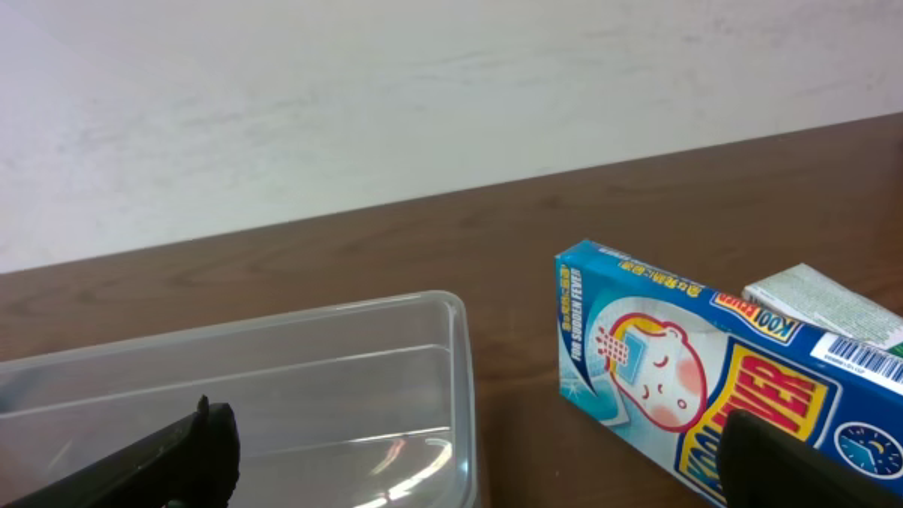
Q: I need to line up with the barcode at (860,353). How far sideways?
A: 0.134 metres right
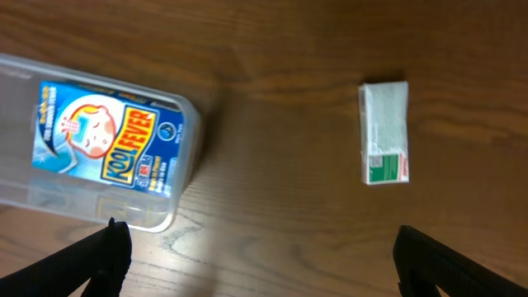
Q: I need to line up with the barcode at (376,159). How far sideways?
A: 0.136 metres right
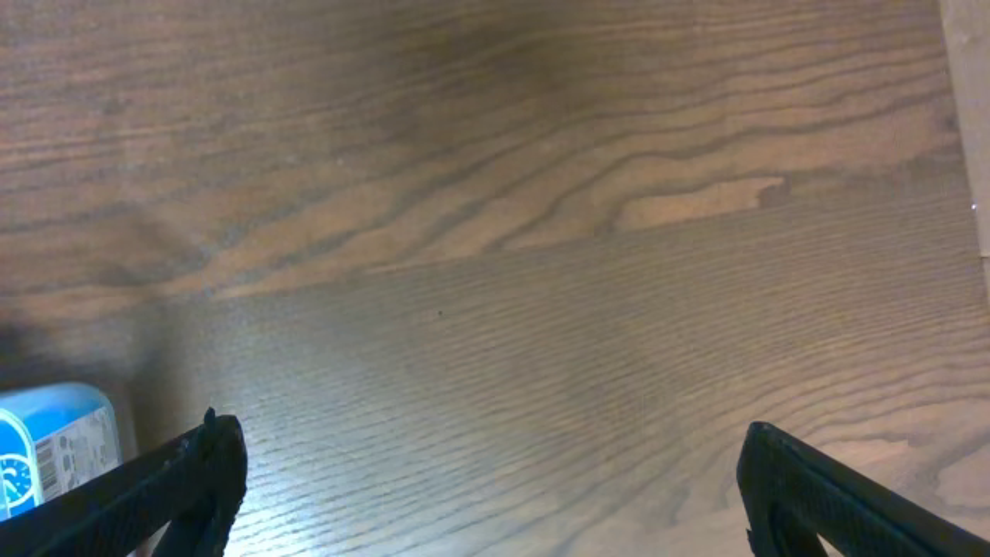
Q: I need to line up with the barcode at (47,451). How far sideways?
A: 0.174 metres left
